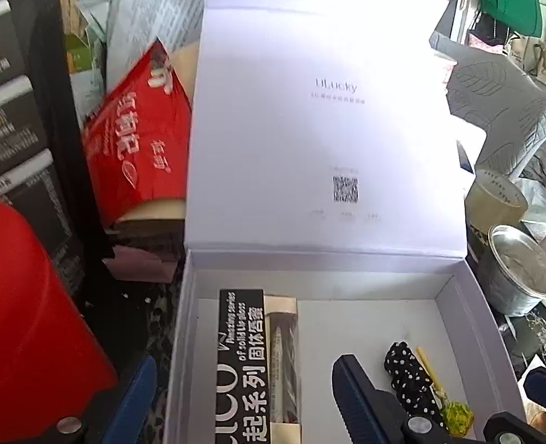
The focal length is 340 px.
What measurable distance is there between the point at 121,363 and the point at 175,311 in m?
0.060

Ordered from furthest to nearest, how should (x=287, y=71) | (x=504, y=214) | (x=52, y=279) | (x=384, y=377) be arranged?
(x=504, y=214)
(x=287, y=71)
(x=384, y=377)
(x=52, y=279)

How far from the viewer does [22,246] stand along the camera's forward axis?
0.100 meters

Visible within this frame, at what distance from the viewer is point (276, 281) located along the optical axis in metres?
0.247

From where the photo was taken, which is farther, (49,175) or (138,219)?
(138,219)

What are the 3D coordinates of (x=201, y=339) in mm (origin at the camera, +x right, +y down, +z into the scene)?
(-52, 85, 229)

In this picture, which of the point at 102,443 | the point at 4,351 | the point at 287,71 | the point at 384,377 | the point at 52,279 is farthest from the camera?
the point at 287,71

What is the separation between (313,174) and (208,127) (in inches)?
3.29

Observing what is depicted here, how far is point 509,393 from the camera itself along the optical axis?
165 mm

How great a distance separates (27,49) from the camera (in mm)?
133

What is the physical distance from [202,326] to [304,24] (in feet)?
0.891

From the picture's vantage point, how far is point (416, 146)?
256 mm

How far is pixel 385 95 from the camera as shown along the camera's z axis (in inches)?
10.28

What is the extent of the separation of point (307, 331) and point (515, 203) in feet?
1.143

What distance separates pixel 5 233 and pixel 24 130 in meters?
0.087

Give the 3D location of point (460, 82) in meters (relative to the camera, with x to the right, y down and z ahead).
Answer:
(0.405, -0.312, 0.597)

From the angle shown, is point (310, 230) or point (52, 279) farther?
point (310, 230)

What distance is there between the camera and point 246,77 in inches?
9.76

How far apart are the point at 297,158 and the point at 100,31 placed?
0.346m

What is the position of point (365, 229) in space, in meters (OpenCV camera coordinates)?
(0.068, 0.004, 0.238)

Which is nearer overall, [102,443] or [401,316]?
[102,443]

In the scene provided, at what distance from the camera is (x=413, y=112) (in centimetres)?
26.2

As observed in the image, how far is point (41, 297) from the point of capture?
104 mm
